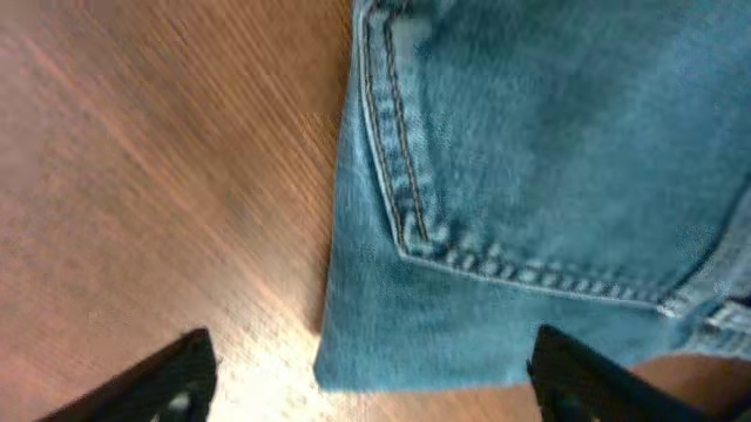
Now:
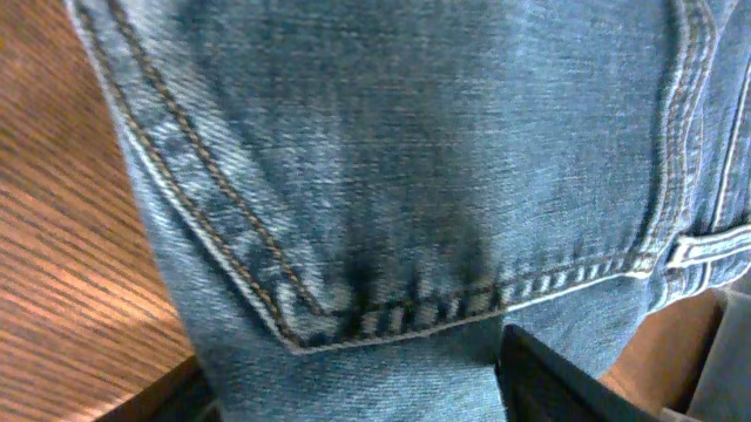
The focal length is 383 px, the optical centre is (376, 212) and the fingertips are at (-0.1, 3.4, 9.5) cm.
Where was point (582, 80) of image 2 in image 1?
[680, 147]
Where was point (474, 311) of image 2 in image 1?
[521, 279]
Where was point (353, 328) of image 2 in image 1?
[440, 255]
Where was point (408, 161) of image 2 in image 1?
[518, 166]
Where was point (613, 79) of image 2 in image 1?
[711, 152]
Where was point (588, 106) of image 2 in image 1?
[676, 167]
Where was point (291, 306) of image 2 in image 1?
[411, 227]
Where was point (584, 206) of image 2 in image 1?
[641, 241]
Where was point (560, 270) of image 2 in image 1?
[599, 280]
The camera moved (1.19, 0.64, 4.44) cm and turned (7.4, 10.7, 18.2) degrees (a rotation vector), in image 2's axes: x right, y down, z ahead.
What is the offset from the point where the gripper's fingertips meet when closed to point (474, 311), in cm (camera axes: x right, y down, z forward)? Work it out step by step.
Same point in image 1: (521, 279)
Lens distortion: small, but there's too little parallax to triangulate reliably
Depth ≈ 9.7 cm
Right of the camera = (x − centre x) × depth / focal length = (474 − 376) × 9.7 / 383 = 2.5 cm
Down from the camera = (y − centre y) × depth / focal length = (311 − 212) × 9.7 / 383 = 2.5 cm
Offset = (right, down, depth) − fingertips = (2.5, 2.5, 9.7) − (-0.1, 3.4, 9.5) = (2.6, -0.9, 0.2) cm
Is that point where the fingertips would close? maybe
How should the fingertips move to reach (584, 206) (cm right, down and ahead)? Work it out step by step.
Same point in image 1: (641, 241)
Lens distortion: small
With the camera's turn undone = (641, 241) rotated by (-7.4, -10.7, -18.2) degrees = (552, 219)
Disparity in x = 552 − 584 = -32 px
Pixels from centre = 552 − 376 = 176 px
Depth = (focal length × move right − pixels from centre × move ahead) / disparity = (383 × 1.19 − 176 × 4.44) / (-32) = (455.77 − 781.44) / (-32) = -325.67 / (-32) = 10.2 cm
Right of the camera = (x − centre x) × depth / focal length = (584 − 376) × 10.2 / 383 = 5.5 cm
Down from the camera = (y − centre y) × depth / focal length = (206 − 212) × 10.2 / 383 = -0.2 cm
Offset = (right, down, depth) − fingertips = (5.5, -0.2, 10.2) − (-0.1, 3.4, 9.5) = (5.6, -3.6, 0.7) cm
Is that point where the fingertips would close? no
